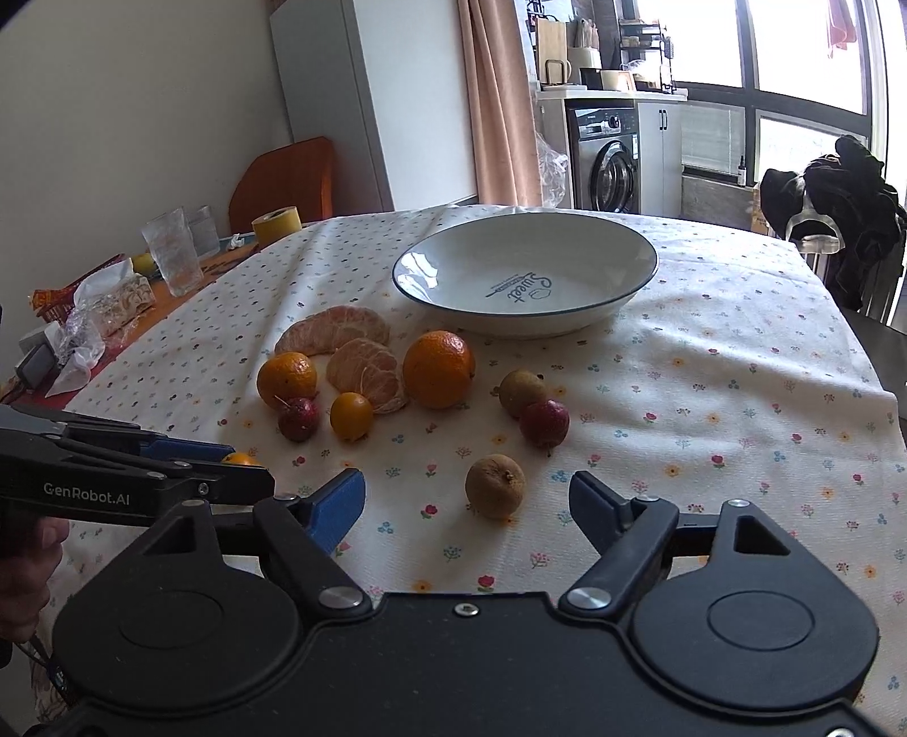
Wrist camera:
(1) To centre the yellow tape roll, which direction would be productive to pan, left or right?
1) left
2) right
Solution: 1
(2) A lid slides in horizontally and hides the brown fruit located at (496, 482) only after hiding the yellow tape roll. From which side of the image does it enter: left or right?
1) left
2) right
Solution: 1
(3) If you set aside whichever of the yellow tape roll and the brown fruit located at (496, 482) is farther from the camera, is the brown fruit located at (496, 482) what remains?
1) yes
2) no
Solution: 1
(4) If the camera fired its flash, would the yellow tape roll catch more of that light than the brown fruit located at (496, 482)?
1) no
2) yes
Solution: 1
(5) If paint floods the photo upward from the bottom, does the yellow tape roll stay clear of it longer than the brown fruit located at (496, 482)?
1) yes
2) no
Solution: 1
